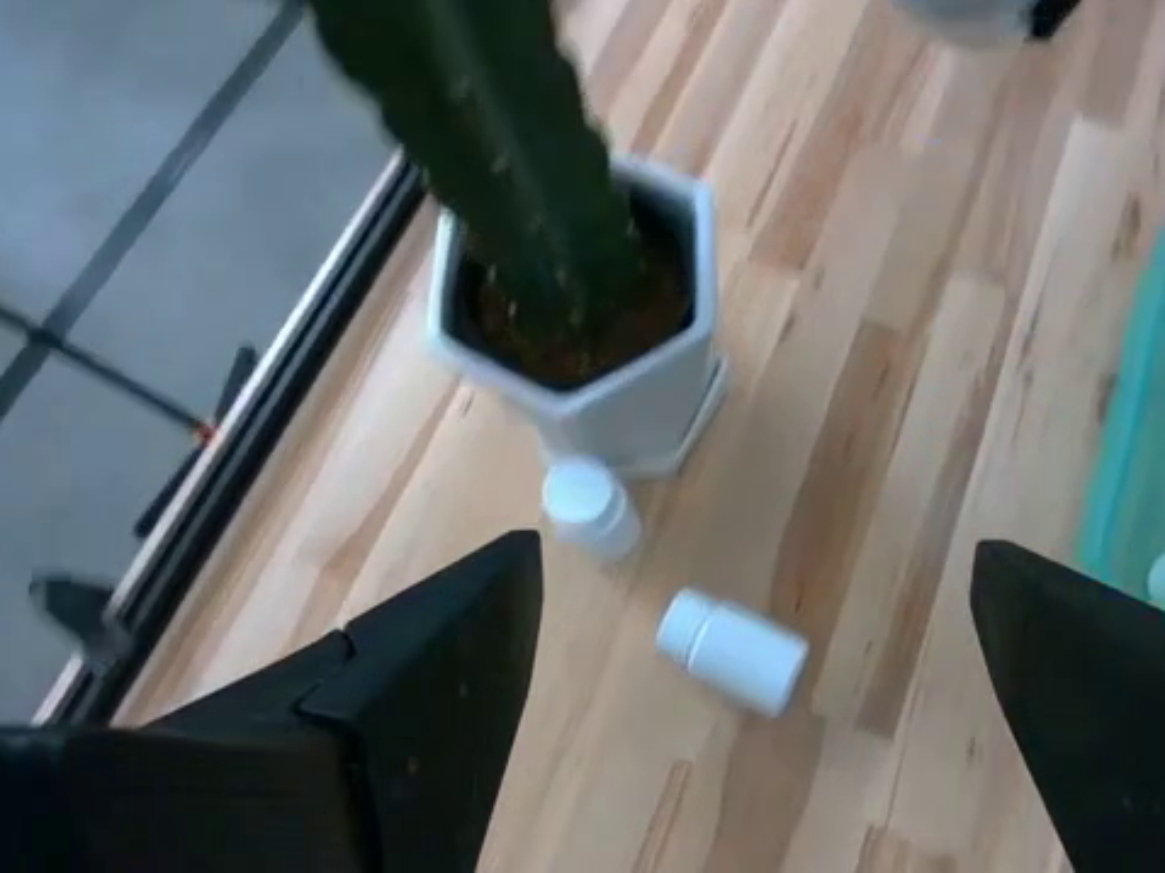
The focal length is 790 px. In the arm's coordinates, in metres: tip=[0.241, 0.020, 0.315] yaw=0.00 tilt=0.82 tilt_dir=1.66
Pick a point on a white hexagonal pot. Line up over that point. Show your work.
White hexagonal pot: pixel (584, 327)
Where the gripper would land: (781, 764)
Error right in the image: about -0.079 m
Error up in the image: about 0.169 m
Image right, in the arm's axes = (cos(yaw), sin(yaw)) = (cos(0.00), sin(0.00)) = (1.000, 0.000)
Image up, in the arm's axes = (-sin(yaw), cos(yaw)) = (0.000, 1.000)
Move = error right * image right + error up * image up = -0.079 * (1.000, 0.000) + 0.169 * (0.000, 1.000) = (-0.079, 0.169) m
Goal = tip + move = (0.241, 0.020) + (-0.079, 0.169) = (0.162, 0.189) m
Length of the move = sqrt((-0.079)^2 + 0.169^2) = 0.187 m
Lined up to begin with (within 0.02 m)? 0.187 >= 0.02, so no
